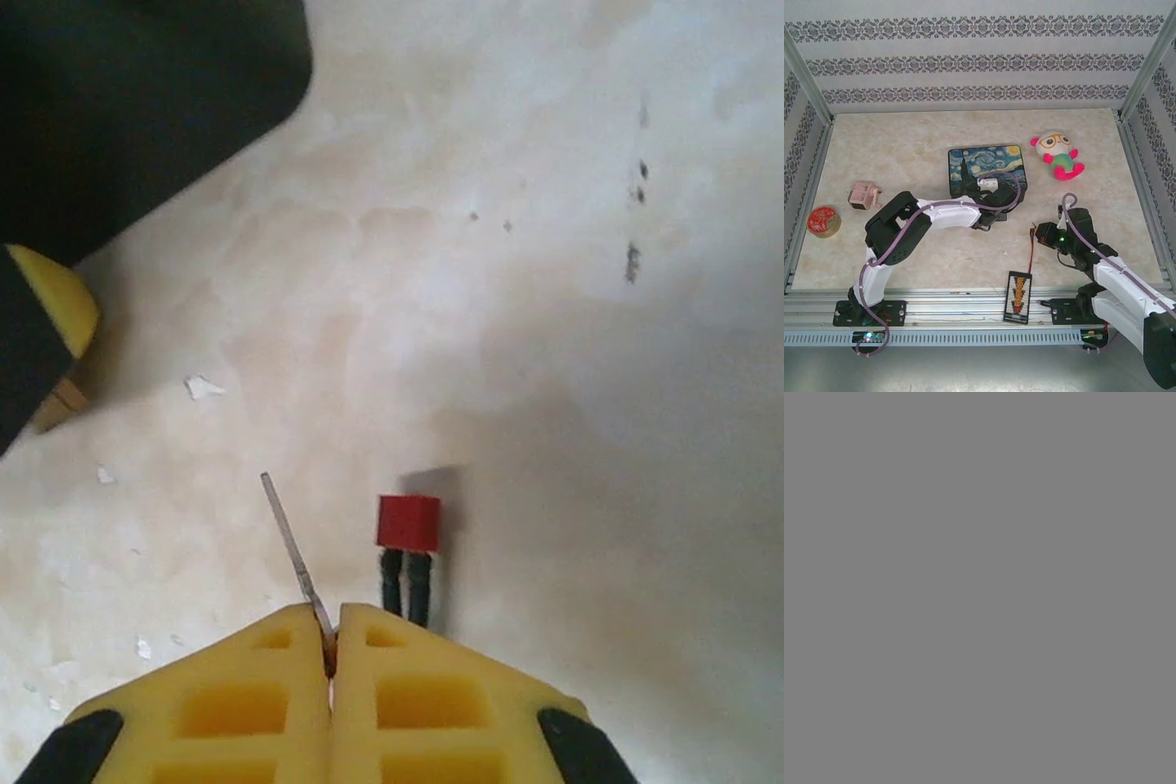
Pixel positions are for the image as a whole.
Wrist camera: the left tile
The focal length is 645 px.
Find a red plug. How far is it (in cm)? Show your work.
Position in the image: (410, 523)
Opposite edges: (378, 520), (440, 524)
Apparent size = sqrt((440 - 378)**2 + (524 - 520)**2) = 62 px
True size ~ 1.3 cm
Depth = focal length * true size / apparent size = 645 * 1.3 / 62 = 13.5 cm
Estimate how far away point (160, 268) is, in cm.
19.6
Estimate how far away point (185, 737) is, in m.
0.06
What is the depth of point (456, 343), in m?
0.13
